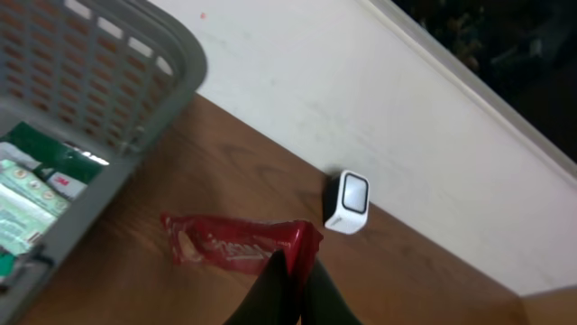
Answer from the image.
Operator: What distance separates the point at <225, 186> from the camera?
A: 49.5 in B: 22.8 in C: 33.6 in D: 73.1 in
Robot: B: 22.8 in
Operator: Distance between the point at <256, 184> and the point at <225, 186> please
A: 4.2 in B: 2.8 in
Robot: B: 2.8 in
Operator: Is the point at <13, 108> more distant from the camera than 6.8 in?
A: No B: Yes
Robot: B: Yes
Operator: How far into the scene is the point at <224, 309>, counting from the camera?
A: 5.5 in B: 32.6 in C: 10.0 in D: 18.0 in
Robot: D: 18.0 in
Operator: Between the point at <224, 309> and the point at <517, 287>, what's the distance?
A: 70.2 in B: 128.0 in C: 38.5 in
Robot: C: 38.5 in
